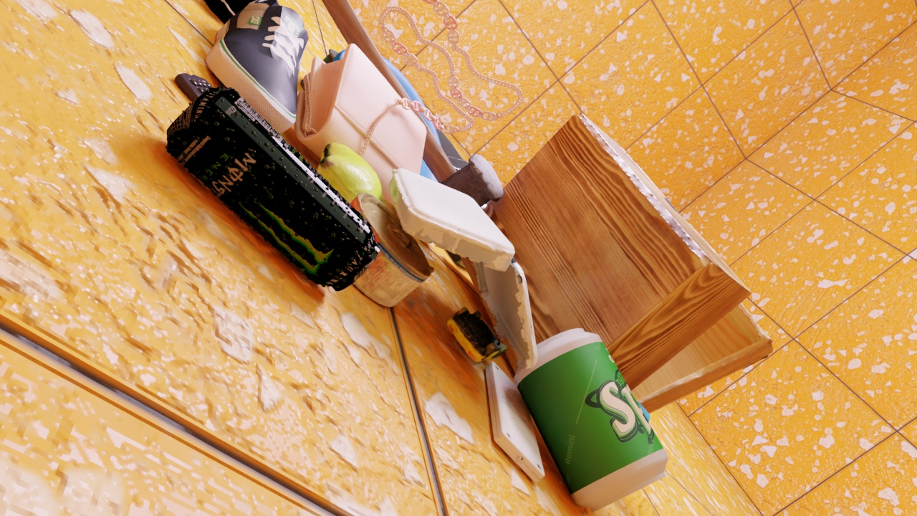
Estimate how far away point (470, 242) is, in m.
0.548
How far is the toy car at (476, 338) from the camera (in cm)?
61.1
